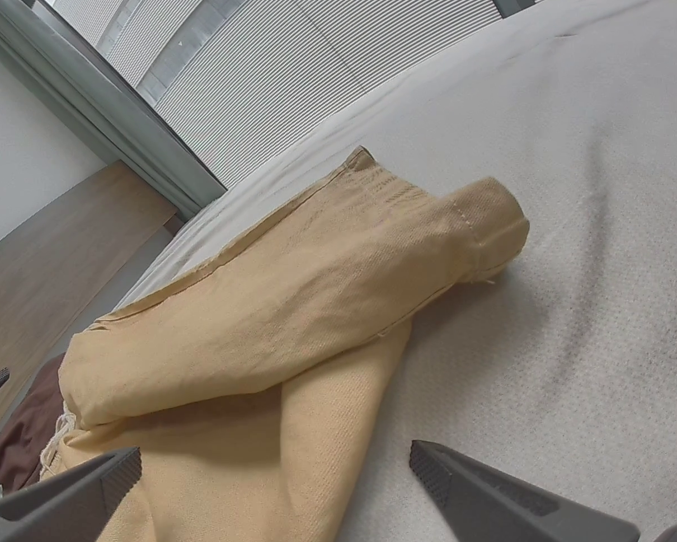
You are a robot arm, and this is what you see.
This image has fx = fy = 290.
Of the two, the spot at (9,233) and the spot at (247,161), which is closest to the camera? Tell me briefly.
I'd say the spot at (9,233).
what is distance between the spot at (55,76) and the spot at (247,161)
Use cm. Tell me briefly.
Approximately 103.4 centimetres.
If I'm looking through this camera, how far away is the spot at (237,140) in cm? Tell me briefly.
I'd estimate 112.6 centimetres.
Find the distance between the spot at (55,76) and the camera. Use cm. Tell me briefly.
About 78.7 centimetres from the camera.
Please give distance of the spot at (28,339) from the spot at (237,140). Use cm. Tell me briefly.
About 108.1 centimetres.
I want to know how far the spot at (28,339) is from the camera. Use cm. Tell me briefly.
Around 54.1 centimetres.
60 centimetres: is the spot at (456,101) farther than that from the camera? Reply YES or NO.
NO
